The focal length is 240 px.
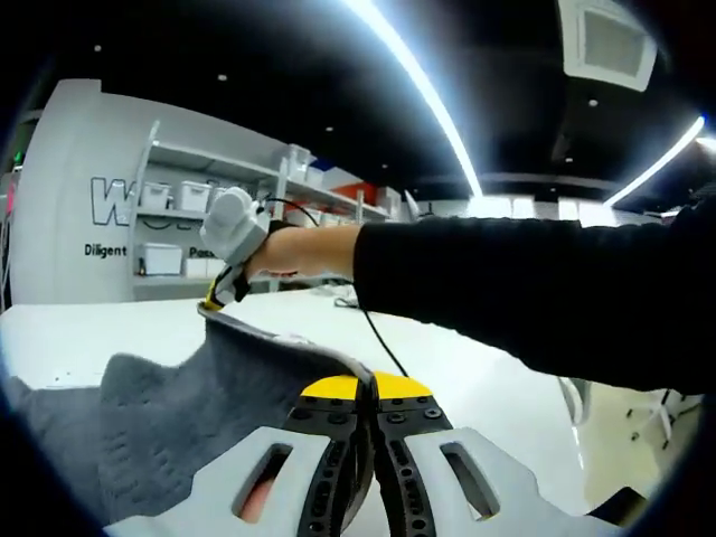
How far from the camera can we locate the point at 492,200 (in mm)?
4860

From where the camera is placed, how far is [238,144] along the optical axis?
93.57 inches

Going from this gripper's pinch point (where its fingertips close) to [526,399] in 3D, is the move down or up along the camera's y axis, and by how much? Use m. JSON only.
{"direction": "down", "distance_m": 0.165}

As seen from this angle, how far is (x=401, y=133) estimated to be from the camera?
3.049m

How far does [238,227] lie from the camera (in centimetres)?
21.5

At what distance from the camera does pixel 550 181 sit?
3.445 metres

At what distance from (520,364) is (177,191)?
7.740 feet

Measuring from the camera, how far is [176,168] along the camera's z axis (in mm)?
1740

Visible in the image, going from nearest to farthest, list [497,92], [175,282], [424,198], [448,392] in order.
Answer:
[448,392], [175,282], [497,92], [424,198]

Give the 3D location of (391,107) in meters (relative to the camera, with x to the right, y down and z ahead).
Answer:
(0.360, -1.973, 2.443)

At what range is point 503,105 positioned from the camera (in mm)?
2032

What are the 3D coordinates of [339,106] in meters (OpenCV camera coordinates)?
(-0.272, -1.961, 2.411)

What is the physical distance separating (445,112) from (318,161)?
2.169 m

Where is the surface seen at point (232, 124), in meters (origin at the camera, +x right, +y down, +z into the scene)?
(-1.603, -1.769, 2.225)

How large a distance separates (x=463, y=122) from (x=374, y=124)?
1.276 m

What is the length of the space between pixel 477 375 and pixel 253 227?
17.49 inches

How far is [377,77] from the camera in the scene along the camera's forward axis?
6.239 feet

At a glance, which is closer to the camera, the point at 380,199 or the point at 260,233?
the point at 260,233

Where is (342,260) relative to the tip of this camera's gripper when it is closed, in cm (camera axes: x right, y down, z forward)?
(-1.6, -5.8, 10.3)

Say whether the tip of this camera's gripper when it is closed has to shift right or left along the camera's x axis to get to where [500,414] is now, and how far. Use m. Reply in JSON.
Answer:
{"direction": "right", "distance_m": 0.203}

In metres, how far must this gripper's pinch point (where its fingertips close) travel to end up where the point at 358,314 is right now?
0.741

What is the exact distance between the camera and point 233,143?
231.1 cm

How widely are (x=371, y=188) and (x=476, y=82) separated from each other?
3.174 meters

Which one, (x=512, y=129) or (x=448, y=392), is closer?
(x=448, y=392)

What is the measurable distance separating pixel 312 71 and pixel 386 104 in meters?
1.005

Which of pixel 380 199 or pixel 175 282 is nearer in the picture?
pixel 175 282

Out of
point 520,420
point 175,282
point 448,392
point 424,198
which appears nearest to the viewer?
point 520,420
